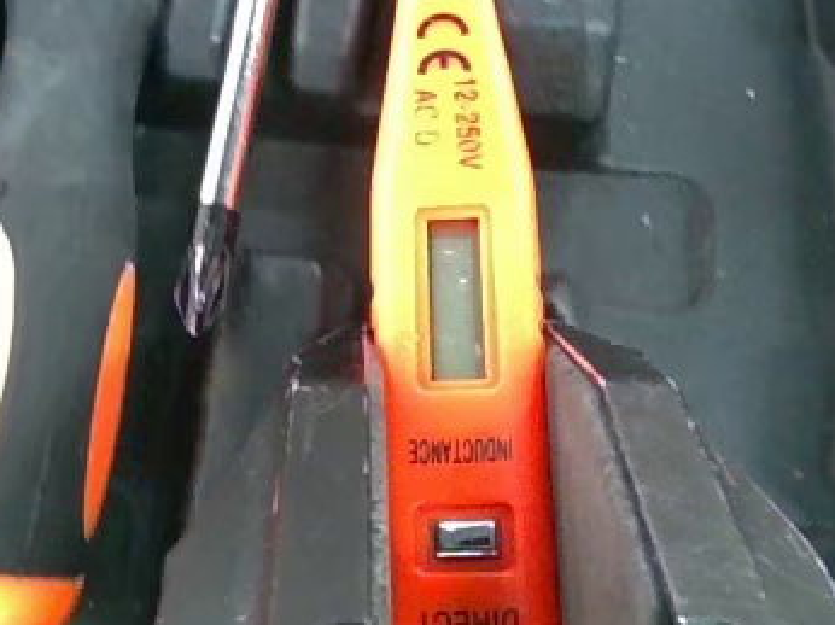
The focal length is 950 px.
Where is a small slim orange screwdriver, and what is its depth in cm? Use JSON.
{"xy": [454, 298], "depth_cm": 9.0}
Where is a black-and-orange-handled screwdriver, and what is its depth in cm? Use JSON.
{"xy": [6, 382], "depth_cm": 9.4}
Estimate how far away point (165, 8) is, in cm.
11.6
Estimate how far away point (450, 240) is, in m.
0.092
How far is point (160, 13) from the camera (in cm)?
11.6
